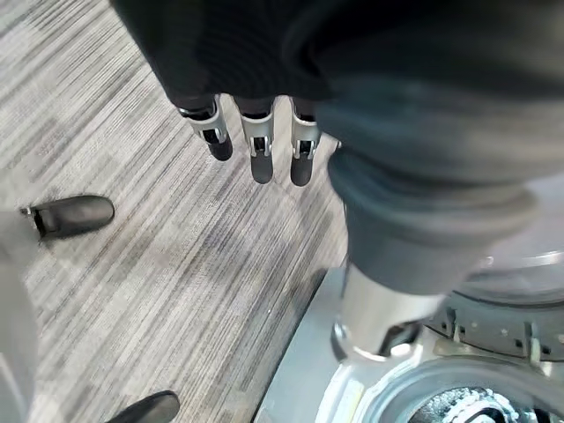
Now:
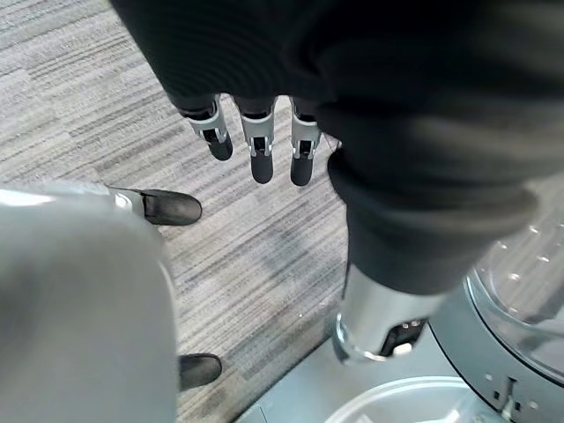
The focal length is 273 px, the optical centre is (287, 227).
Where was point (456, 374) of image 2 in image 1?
hidden
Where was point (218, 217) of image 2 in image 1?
[146, 261]
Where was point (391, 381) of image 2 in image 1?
hidden
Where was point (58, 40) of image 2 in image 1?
out of view
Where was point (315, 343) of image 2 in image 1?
[293, 328]
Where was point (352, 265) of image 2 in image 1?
on the gripper
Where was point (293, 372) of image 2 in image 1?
[282, 366]
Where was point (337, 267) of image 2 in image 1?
[287, 253]
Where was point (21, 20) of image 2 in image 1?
out of view
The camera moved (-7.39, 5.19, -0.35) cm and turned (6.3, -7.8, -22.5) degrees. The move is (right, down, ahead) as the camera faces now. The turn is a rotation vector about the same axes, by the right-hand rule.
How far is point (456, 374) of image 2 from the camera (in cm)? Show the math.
In image 1: hidden, so can't triangulate
Estimated depth ≈ 39.5 cm
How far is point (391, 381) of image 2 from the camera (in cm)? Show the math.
In image 1: hidden, so can't triangulate
Estimated depth ≈ 43.2 cm
